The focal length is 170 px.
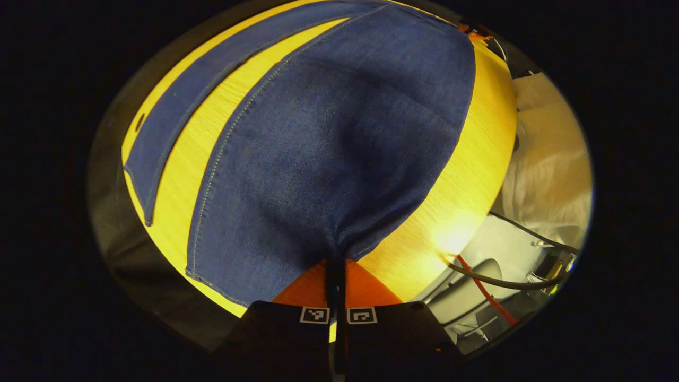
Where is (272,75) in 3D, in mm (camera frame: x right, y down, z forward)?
(-62, -128, 112)

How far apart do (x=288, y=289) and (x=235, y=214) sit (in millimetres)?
89

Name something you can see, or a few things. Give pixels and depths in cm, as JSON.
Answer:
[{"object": "yellow wooden table", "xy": [456, 201], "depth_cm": 13.4}]

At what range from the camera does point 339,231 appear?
0.428 feet

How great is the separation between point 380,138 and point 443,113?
0.073 m

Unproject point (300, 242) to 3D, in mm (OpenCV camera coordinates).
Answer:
(-32, 44, 132)

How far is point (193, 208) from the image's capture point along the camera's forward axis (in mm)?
131

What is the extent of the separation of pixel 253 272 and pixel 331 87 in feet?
0.670

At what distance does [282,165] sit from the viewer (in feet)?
0.404

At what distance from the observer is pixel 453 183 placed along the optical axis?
0.130m

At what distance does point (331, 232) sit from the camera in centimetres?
13.1

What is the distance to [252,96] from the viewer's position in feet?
0.377

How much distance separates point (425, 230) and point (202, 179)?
221mm

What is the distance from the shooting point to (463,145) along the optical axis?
12.3cm

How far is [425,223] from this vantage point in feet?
0.443
